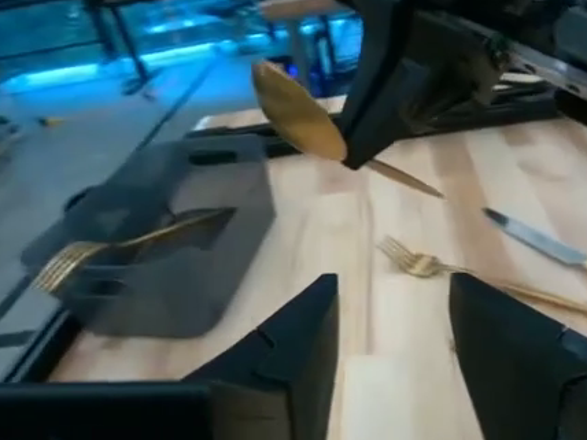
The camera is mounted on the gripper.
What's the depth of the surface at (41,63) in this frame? approx. 415.2 cm
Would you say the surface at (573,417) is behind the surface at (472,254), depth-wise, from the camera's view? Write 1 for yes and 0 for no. 0
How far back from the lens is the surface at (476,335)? approx. 8.4 cm
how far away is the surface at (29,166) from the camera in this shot approx. 314.0 cm
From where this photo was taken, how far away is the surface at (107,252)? approx. 34.3 cm
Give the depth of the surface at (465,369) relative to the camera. approx. 9.1 cm
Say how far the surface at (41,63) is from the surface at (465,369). approx. 482.3 cm
